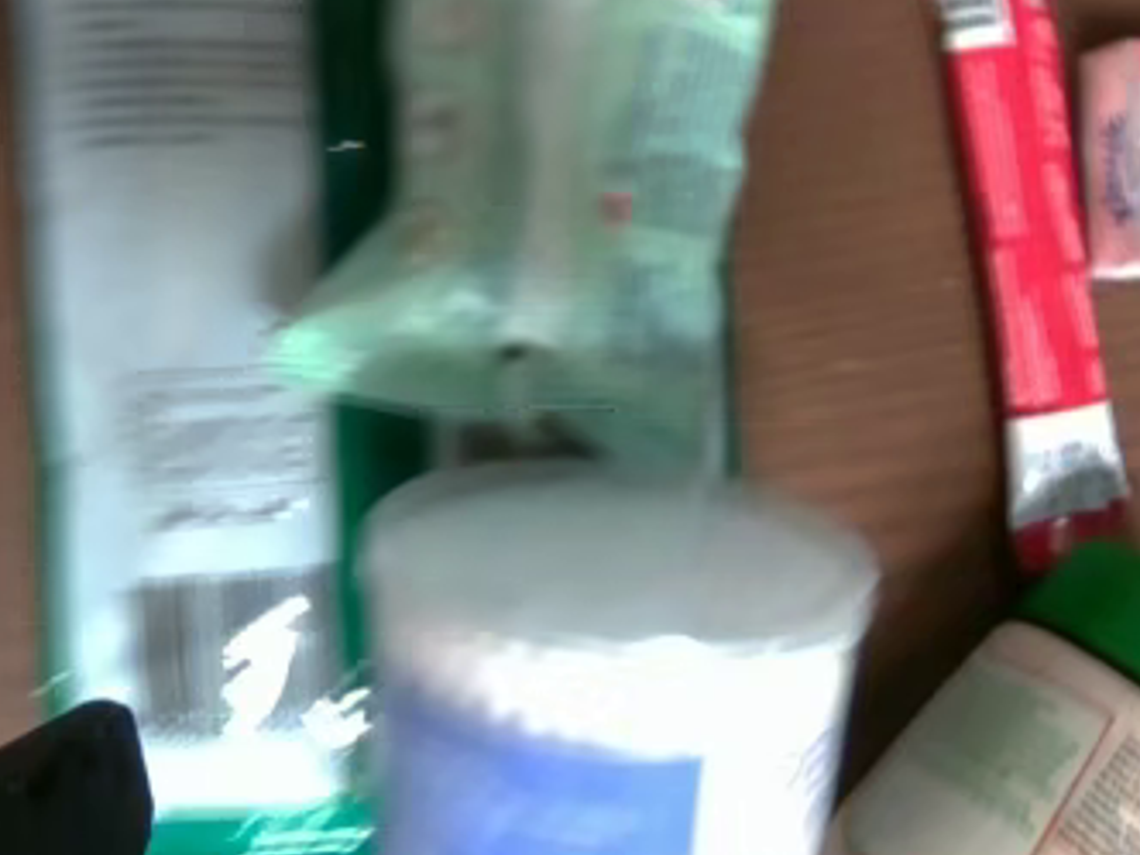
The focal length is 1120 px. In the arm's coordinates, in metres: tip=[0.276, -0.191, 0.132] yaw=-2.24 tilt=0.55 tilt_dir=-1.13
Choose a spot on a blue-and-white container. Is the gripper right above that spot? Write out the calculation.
Blue-and-white container: at (619, 616)
Going straight down, the gripper lands at: (523, 635)
Gap right in the image ≈ 0.013 m
Gap up in the image ≈ 0.003 m
Image right, in the arm's axes = (cos(yaw), sin(yaw)) = (cos(-2.24), sin(-2.24)) = (-0.620, -0.784)
Image up, in the arm's axes = (-sin(yaw), cos(yaw)) = (0.784, -0.620)
Move = gap right × image right + gap up × image up = 0.013 × (-0.620, -0.784) + 0.003 × (0.784, -0.620) = (-0.006, -0.012) m
Target = tip + move = (0.276, -0.191) + (-0.006, -0.012) = (0.270, -0.203) m
Length of the move = √((-0.006)² + (-0.012)²) = 0.013 m
Lined up (within 0.02 m)? 0.013 < 0.02, so yes
